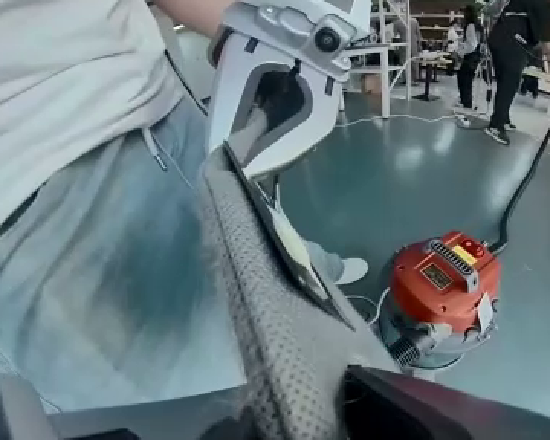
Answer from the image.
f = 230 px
Which lies at the greater depth: the spot at (353, 32) or the spot at (454, 430)? -> The spot at (353, 32) lies farther out.
The spot at (370, 372) is how far from the camera? -> Estimated at 81 millimeters.
Distance of the spot at (324, 48) from the lens? -> I'd estimate 139 millimeters.
